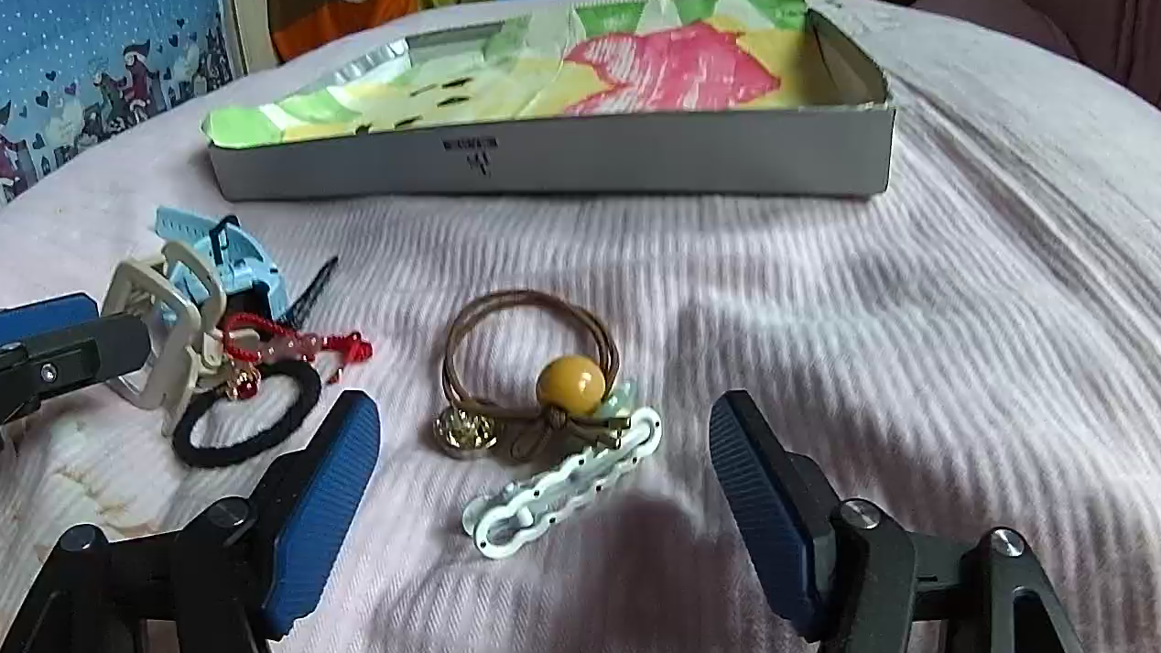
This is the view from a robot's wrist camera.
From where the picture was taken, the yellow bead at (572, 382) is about 14.1 centimetres away.
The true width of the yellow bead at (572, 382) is 1.7 centimetres.
